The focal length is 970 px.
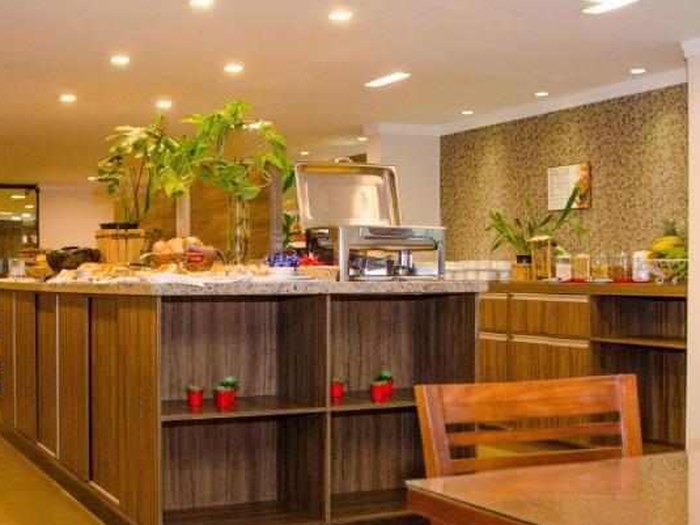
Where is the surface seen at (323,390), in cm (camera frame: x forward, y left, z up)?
(392, 11, -52)

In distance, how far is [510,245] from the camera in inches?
332

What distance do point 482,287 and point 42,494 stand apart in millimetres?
2422

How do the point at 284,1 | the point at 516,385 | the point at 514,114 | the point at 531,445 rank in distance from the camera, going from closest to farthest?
the point at 516,385 < the point at 284,1 < the point at 531,445 < the point at 514,114

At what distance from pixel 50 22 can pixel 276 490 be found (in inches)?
111

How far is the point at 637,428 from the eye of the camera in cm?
215

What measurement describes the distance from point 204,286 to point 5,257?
10.8 metres

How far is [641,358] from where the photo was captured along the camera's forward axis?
6707 mm

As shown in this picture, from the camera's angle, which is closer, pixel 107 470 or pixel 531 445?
pixel 107 470

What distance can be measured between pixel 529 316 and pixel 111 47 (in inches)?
134

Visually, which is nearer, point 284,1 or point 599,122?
point 284,1

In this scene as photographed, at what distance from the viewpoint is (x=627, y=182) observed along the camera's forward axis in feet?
24.1

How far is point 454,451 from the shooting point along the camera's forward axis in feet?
14.5

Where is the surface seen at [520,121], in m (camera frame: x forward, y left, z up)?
(8.40, -1.42, 1.19)

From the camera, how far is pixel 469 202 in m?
8.97

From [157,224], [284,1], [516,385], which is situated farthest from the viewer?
[157,224]

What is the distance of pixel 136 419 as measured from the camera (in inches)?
151

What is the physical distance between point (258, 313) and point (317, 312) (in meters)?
0.42

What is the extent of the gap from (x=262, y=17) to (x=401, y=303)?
1828 mm

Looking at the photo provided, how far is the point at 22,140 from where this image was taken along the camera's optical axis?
949 cm

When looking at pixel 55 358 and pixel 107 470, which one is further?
pixel 55 358

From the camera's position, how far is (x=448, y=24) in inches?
217

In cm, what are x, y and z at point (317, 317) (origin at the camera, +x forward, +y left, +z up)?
(395, 14, -22)
